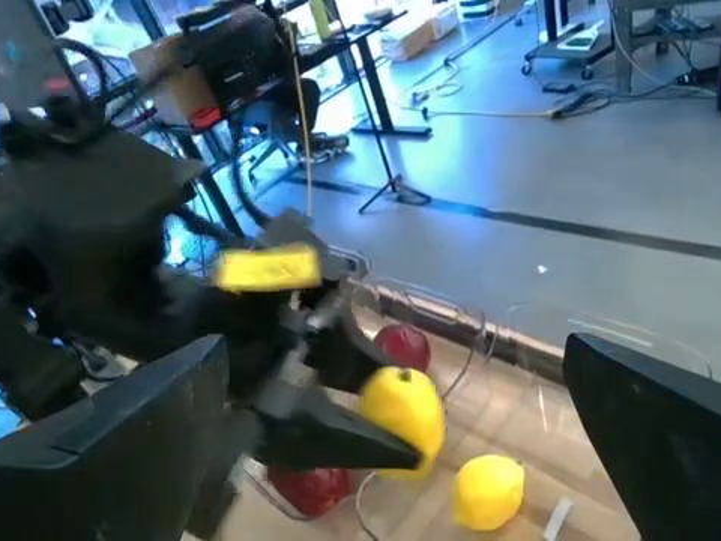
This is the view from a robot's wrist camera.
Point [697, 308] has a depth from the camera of 155 centimeters.
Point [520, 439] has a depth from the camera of 47 centimeters.
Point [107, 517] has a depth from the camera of 6 centimeters.
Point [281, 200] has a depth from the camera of 326 centimeters.
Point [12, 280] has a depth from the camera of 24 centimeters.
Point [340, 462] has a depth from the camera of 25 centimeters.
